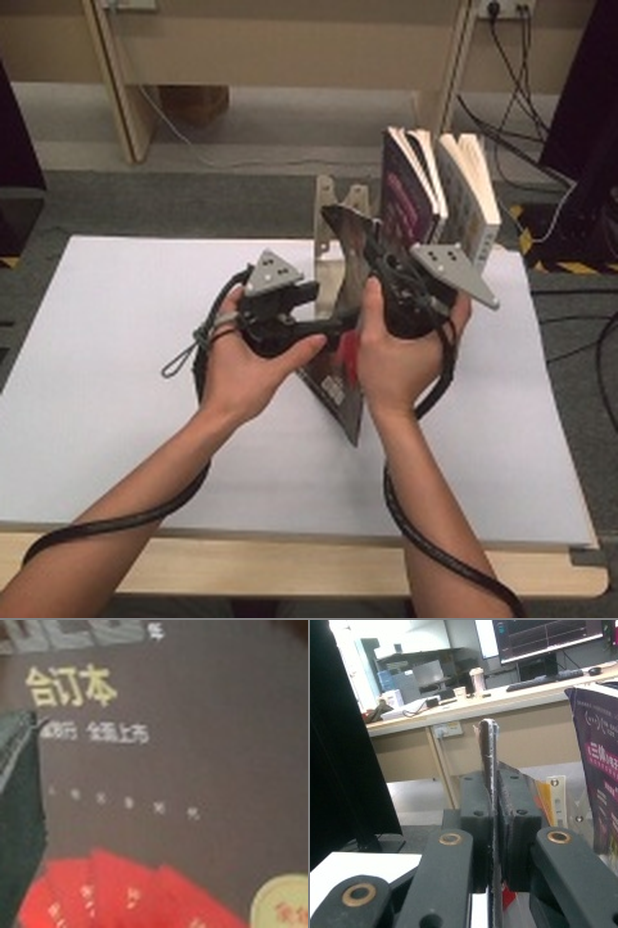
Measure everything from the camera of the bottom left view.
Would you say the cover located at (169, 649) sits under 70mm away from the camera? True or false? false
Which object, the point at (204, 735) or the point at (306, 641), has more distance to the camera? the point at (204, 735)
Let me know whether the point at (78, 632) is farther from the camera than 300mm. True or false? false
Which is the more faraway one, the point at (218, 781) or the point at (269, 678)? the point at (218, 781)
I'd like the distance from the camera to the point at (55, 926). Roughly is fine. 248mm
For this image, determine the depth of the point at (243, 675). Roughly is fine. 144mm
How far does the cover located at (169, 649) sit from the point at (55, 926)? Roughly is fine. 136mm
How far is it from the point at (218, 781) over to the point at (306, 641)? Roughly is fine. 47mm
